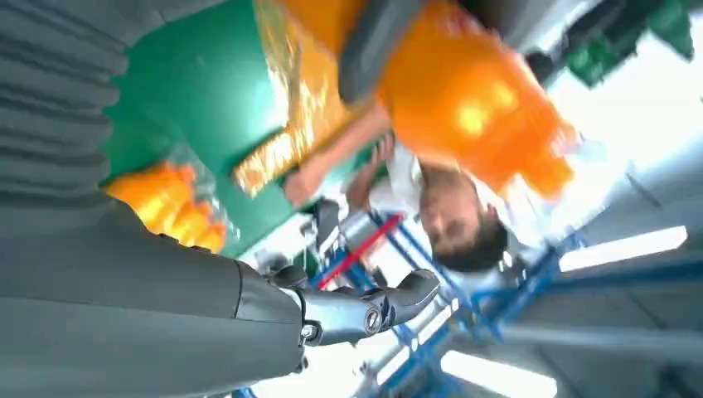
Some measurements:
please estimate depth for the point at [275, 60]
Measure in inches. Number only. 16.3
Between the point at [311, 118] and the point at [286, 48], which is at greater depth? point at [311, 118]
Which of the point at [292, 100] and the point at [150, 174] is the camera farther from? point at [292, 100]
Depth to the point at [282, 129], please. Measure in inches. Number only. 22.3
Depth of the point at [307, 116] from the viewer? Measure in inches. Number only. 22.5
